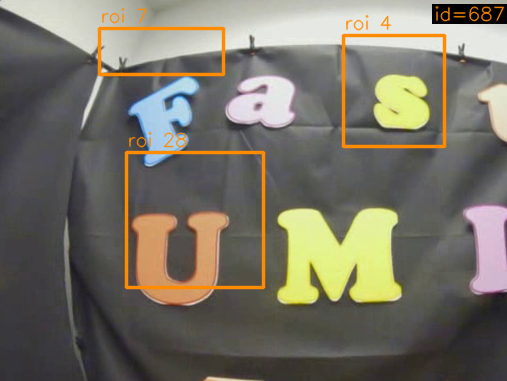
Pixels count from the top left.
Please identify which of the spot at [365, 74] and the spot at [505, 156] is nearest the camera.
the spot at [505, 156]
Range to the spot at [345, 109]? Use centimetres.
Approximately 111.4 cm.
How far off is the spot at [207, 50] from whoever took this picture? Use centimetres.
Around 141.6 cm.
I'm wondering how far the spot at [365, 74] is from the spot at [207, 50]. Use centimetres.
70.1 cm or so.
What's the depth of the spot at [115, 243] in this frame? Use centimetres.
Its depth is about 109.9 cm.
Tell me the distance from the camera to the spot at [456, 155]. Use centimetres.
It's 96.9 cm away.
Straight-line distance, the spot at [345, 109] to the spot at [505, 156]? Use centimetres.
Approximately 57.7 cm.
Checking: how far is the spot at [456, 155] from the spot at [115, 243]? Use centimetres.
About 117.0 cm, straight-line.
